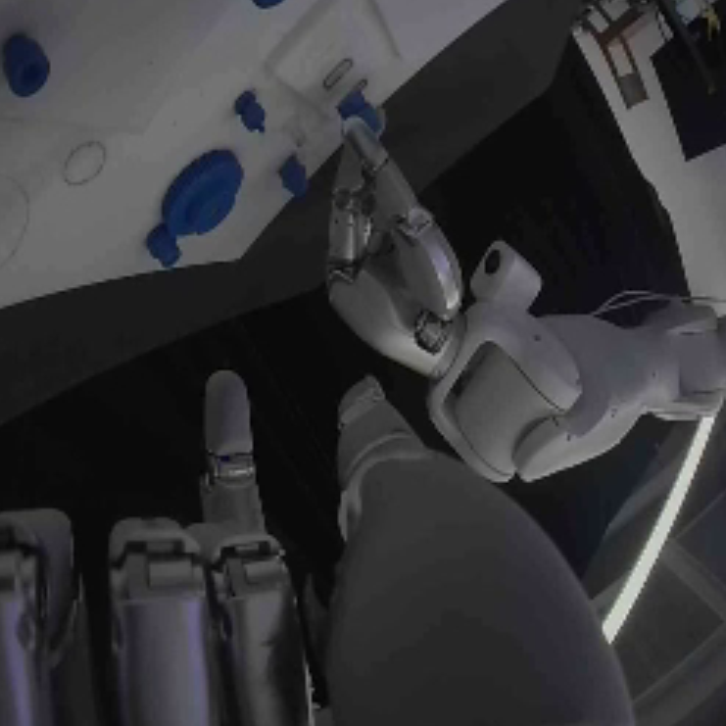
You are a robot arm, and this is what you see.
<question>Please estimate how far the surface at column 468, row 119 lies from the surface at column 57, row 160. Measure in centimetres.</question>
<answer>55.3cm</answer>
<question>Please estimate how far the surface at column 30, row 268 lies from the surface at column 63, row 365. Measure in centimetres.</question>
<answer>14.3cm</answer>
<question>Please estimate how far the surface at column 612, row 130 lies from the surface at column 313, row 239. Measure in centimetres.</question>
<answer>154.3cm</answer>
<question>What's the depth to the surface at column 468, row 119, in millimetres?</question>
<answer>559mm</answer>
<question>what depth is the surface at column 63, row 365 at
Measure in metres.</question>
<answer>0.282m</answer>
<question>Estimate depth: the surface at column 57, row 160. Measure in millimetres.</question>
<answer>140mm</answer>
